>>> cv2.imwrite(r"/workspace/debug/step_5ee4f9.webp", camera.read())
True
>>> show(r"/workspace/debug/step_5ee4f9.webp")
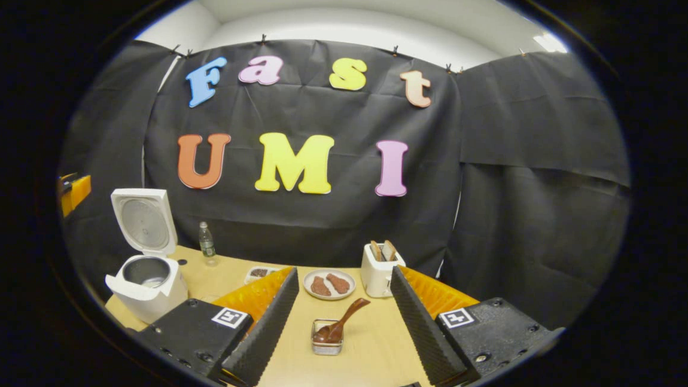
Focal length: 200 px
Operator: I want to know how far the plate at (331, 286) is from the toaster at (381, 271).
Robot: about 22.7 cm
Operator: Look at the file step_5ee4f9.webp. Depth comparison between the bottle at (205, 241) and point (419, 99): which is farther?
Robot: point (419, 99)
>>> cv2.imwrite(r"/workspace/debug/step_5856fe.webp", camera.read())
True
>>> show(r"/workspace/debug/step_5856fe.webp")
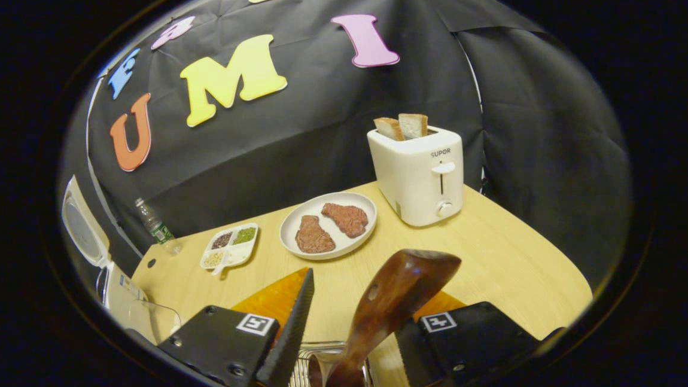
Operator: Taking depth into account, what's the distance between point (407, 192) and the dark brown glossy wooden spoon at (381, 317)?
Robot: about 24.6 cm
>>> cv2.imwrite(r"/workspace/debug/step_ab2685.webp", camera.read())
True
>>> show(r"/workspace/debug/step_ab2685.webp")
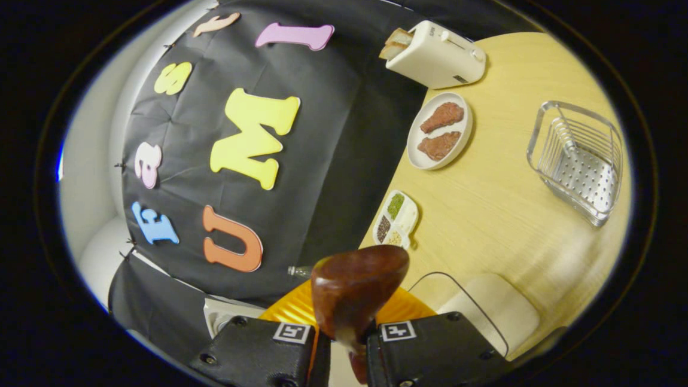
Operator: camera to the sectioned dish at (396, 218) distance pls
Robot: about 46.4 cm
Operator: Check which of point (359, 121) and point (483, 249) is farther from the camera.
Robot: point (359, 121)
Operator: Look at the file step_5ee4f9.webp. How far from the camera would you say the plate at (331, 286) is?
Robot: about 66.6 cm
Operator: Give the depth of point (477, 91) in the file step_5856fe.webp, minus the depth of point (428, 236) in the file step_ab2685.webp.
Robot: 21.9 cm
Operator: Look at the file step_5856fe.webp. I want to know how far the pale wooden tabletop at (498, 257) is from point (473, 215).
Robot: about 11.8 cm
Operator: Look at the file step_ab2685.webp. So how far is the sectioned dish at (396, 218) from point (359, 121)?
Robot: about 37.2 cm
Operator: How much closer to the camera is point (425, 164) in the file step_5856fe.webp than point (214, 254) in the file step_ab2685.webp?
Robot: 42.9 cm
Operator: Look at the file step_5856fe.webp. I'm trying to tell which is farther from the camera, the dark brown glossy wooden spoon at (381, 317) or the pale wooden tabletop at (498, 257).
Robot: the pale wooden tabletop
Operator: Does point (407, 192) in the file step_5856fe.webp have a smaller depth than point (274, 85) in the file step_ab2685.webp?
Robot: yep
